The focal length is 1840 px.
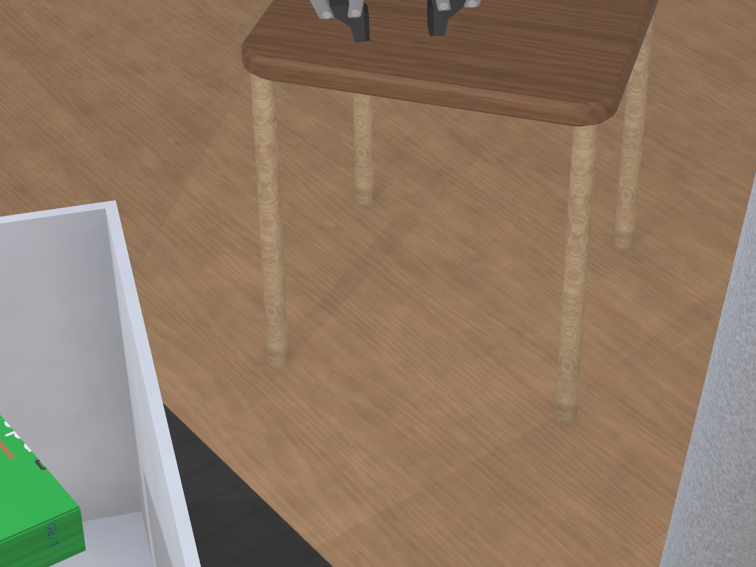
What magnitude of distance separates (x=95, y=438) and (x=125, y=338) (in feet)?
0.374

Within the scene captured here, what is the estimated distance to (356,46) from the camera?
6.935 ft

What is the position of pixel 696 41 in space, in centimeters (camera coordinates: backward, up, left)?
(-303.3, 39.8, -52.4)

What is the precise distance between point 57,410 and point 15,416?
0.023 meters

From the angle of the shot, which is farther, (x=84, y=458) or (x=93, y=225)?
(x=84, y=458)

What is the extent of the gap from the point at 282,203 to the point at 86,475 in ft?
5.346

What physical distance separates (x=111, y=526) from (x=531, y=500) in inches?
45.57

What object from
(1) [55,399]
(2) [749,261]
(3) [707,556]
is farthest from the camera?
(1) [55,399]

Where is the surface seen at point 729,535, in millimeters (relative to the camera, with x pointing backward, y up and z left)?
(-357, -49, -68)

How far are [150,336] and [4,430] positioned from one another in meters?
1.561

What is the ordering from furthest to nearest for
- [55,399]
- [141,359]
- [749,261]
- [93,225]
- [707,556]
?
[55,399], [93,225], [141,359], [707,556], [749,261]

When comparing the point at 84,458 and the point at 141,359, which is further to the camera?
the point at 84,458

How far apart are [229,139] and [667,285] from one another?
0.723m

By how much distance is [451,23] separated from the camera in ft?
7.068

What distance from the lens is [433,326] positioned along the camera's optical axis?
8.008ft

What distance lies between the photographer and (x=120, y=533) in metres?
1.071

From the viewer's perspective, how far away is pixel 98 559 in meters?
1.055

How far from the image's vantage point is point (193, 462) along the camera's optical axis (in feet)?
3.684

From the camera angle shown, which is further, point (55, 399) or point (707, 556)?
point (55, 399)

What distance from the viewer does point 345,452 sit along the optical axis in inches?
88.42

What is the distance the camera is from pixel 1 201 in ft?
8.803

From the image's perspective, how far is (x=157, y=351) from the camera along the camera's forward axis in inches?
94.70

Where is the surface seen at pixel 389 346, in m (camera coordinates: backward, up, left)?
(-2.408, -0.082, -0.015)
